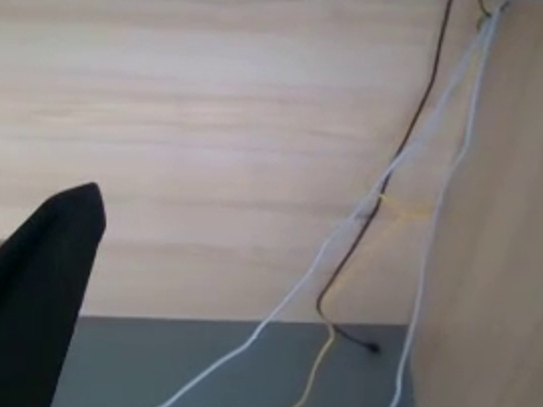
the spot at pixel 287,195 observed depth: 109.8cm
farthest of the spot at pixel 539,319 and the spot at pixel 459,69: the spot at pixel 459,69
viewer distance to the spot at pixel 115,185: 110.9cm
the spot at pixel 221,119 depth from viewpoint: 100.2cm
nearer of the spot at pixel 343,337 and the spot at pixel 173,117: the spot at pixel 173,117
